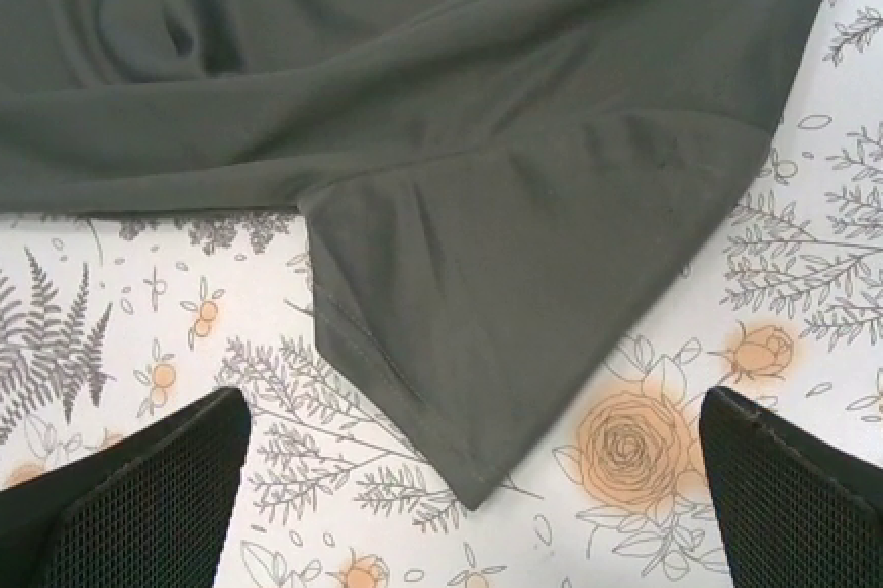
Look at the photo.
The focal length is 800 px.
* **the grey cloth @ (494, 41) lateral offset from jaws:** right: 0.6cm
* **the grey cloth depth along approach from the gripper tips:** 20.5cm
